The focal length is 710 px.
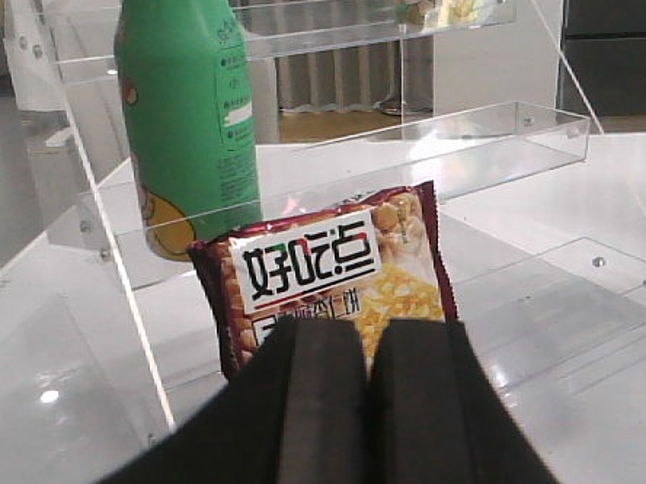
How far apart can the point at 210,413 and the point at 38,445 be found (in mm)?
373

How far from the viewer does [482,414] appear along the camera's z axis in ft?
0.29

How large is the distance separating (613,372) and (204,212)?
267 mm

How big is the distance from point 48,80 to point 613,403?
0.36 metres

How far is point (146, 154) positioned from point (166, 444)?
0.30m

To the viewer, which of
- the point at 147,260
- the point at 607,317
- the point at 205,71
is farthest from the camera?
the point at 607,317

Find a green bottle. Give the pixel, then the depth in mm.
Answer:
(181, 93), 352 mm

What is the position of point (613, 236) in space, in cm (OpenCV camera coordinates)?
(25.6, -0.5, 61.6)

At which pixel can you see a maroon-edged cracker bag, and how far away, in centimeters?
[329,276], 36.8 centimeters

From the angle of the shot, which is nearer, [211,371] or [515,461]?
[515,461]

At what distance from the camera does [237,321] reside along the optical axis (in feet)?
1.15

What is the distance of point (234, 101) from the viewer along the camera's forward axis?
366 mm

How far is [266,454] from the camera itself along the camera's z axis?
8.1 centimetres

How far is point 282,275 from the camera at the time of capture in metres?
0.36

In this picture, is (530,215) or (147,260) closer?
(147,260)

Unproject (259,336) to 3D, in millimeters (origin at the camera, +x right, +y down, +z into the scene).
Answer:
(-31, 46, 353)

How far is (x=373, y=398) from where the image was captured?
0.10 meters

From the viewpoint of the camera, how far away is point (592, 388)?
16.70 inches

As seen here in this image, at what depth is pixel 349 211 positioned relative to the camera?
1.231 ft
